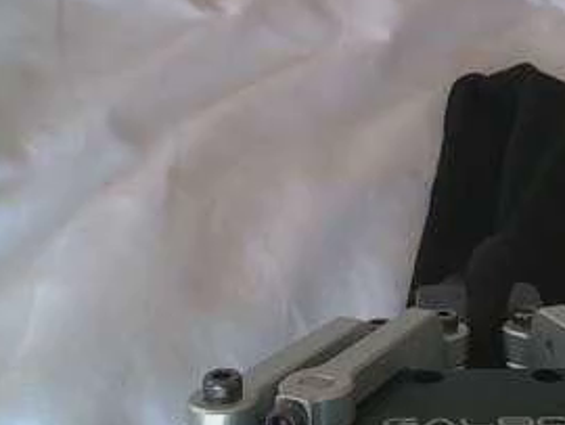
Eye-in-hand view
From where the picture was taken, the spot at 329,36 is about 34 centimeters away.
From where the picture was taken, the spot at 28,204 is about 25 centimeters away.
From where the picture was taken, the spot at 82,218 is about 25 centimeters away.
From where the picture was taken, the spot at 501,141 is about 33 centimeters away.
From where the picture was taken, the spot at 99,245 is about 25 centimeters away.
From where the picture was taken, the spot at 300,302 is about 25 centimeters away.
